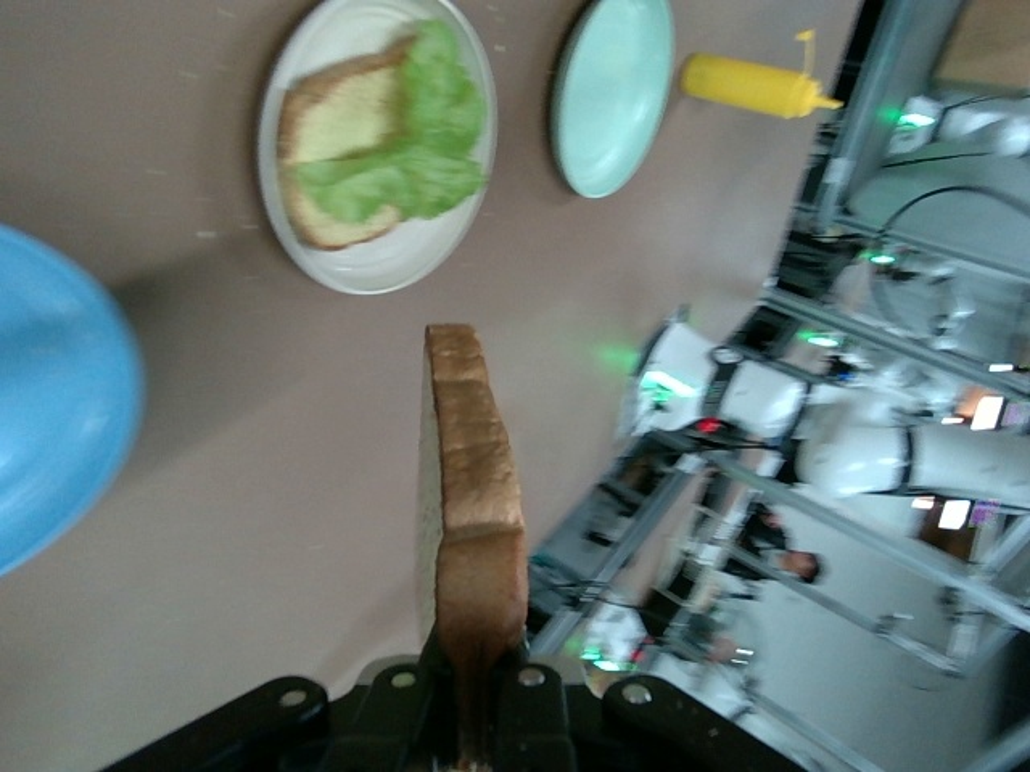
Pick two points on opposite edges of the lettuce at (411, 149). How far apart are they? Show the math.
Real span ≈ 13.4 cm
Edge pixels: (351, 221), (470, 82)
Span in pixels = √((470 − 351)² + (221 − 82)²) = 183 px
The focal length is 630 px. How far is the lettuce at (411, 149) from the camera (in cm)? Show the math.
Distance from the camera = focal length × real span ÷ span in pixels = 630 × 13.4 ÷ 183 = 46.1 cm
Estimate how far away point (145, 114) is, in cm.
31.2
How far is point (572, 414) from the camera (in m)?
0.939
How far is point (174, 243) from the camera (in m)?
0.351
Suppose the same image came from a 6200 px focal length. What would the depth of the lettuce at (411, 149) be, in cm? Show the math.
Distance from the camera = focal length × real span ÷ span in pixels = 6200 × 13.4 ÷ 183 = 454.0 cm
